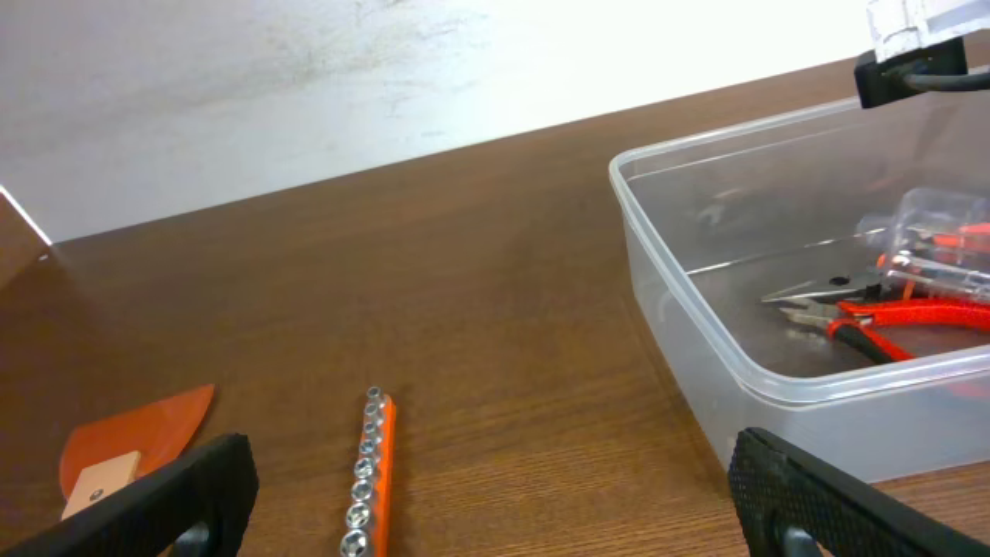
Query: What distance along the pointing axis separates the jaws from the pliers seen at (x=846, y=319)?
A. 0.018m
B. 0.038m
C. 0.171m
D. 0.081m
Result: C
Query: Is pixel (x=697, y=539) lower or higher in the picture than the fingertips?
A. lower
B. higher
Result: A
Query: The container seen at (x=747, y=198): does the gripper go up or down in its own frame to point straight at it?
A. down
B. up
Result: A
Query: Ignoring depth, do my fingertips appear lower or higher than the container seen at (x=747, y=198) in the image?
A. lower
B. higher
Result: A
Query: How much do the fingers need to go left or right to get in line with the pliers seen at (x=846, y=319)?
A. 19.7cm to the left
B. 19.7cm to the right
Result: B
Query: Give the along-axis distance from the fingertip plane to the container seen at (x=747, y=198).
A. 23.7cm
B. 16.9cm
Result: A
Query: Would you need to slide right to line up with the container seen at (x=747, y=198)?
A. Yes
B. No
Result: A
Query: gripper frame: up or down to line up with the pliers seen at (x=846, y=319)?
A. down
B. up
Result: A
